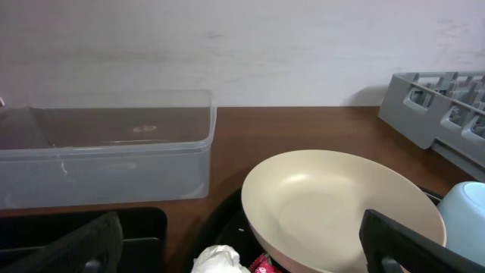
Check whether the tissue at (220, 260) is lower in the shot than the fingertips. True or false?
True.

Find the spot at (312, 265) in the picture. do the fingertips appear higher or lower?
In the picture, the fingertips appear higher than the spot at (312, 265).

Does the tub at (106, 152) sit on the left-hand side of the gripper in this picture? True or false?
true

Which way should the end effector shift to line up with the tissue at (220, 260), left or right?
It's left for the tissue at (220, 260).

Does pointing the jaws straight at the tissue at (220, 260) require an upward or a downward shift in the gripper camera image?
Down, toward the tissue at (220, 260).

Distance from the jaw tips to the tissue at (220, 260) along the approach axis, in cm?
About 7.2 cm.

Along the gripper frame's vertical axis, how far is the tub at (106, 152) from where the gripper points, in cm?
It's 6.3 cm down in the gripper's frame.

